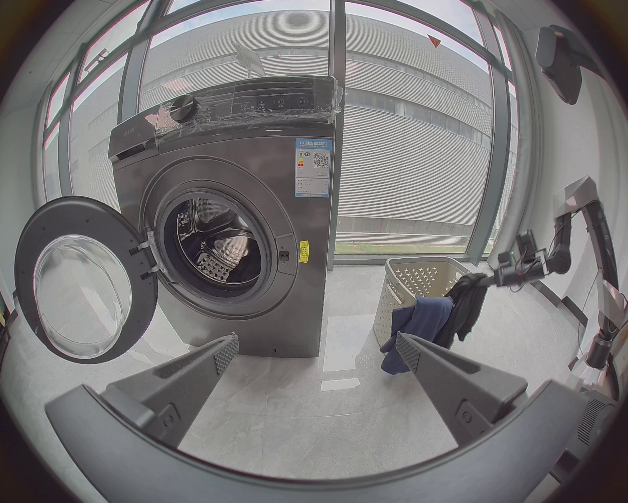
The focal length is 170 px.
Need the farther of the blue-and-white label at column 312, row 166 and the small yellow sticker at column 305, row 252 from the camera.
The small yellow sticker

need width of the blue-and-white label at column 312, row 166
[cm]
Approx. 6.7 cm

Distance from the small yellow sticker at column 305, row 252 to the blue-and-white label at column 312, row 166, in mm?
Approx. 180 mm

